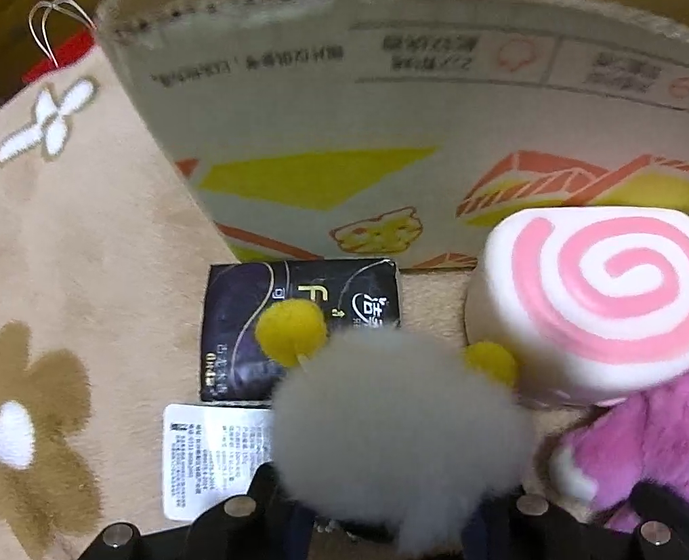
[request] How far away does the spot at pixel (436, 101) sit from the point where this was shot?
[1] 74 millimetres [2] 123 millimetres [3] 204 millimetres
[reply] 1
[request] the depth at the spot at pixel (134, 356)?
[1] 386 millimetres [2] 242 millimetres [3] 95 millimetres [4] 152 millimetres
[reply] 4
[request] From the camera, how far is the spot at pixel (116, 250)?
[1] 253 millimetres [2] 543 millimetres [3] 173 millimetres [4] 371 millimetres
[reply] 3
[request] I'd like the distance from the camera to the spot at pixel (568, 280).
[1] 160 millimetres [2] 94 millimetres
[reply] 2
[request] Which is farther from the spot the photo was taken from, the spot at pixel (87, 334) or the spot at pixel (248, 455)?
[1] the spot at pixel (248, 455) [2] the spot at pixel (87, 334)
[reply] 2
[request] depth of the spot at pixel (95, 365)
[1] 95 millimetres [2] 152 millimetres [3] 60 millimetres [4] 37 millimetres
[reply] 2
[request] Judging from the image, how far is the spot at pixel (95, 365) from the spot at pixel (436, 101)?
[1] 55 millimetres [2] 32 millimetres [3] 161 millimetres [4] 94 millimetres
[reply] 3
